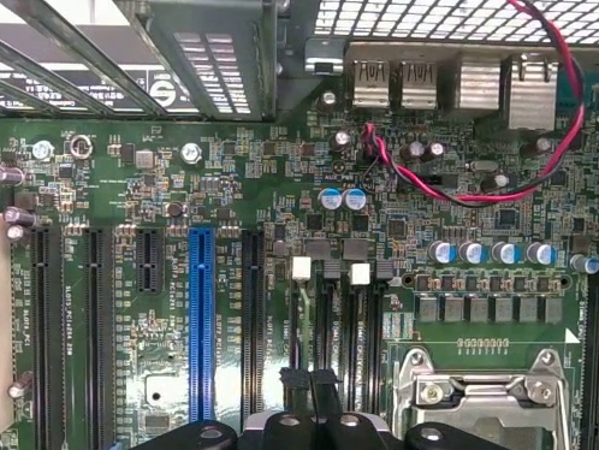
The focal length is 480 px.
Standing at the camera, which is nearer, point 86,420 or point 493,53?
point 493,53

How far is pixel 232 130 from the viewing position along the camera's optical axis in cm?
18.9

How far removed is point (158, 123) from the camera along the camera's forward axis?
7.37 inches

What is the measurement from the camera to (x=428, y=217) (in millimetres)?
194

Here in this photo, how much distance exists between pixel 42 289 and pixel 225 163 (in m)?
0.087

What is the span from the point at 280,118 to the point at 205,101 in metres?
0.041

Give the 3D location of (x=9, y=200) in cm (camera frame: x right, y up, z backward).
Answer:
(-11.5, 1.0, -18.4)

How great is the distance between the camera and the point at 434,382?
0.630 ft

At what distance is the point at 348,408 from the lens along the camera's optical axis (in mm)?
192

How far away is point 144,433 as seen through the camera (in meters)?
0.190

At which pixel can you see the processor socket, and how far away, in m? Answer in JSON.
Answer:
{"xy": [484, 394], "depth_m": 0.192}

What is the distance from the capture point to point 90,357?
186 millimetres

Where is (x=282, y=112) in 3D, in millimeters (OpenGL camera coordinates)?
(-7, 45, -190)

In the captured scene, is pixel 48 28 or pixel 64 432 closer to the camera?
pixel 48 28

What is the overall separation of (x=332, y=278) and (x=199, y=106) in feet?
0.253

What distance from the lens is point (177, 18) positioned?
87 millimetres

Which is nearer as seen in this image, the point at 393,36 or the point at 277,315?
the point at 393,36

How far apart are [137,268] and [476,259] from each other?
0.440ft
